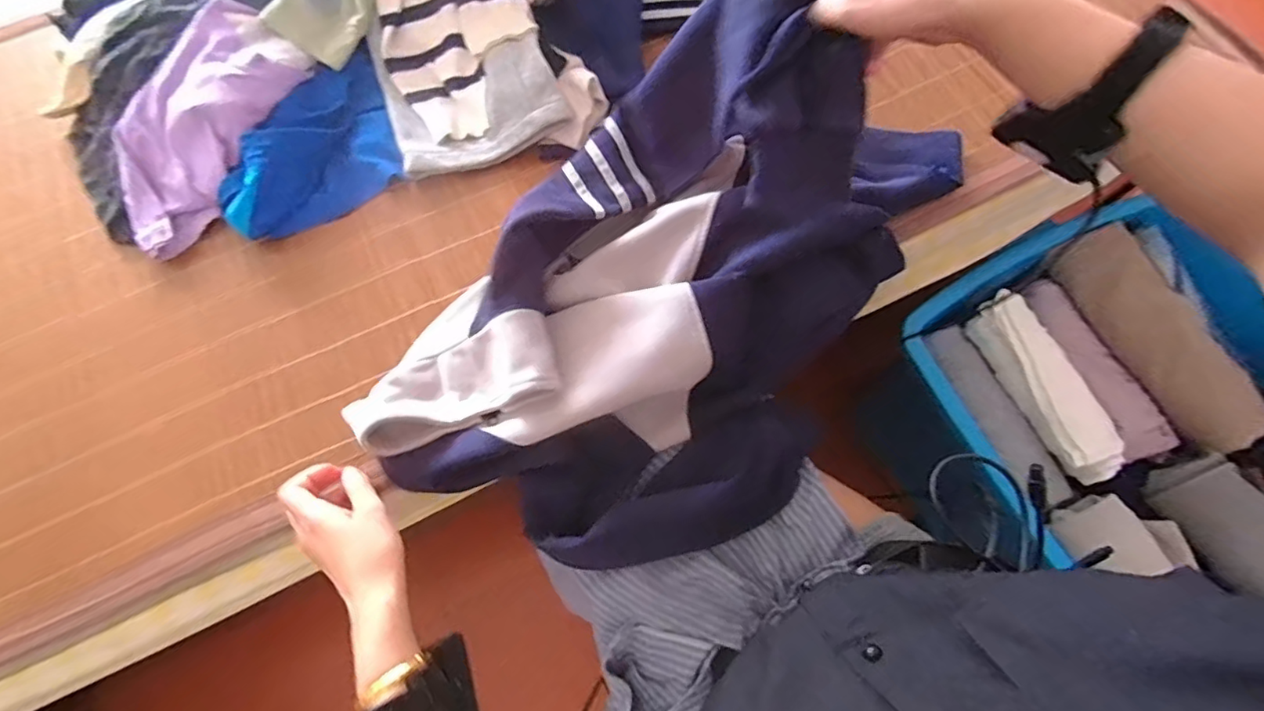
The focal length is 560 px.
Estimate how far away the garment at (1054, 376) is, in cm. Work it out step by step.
Edges: (985, 303), (1111, 478)
True span: about 25.5 cm
Span in pixels = sqrt((1111 - 985)^2 + (478 - 303)^2) = 216 px
Distance from the camera = focal length * true span / span in pixels = 560 * 25.5 / 216 = 66.1 cm
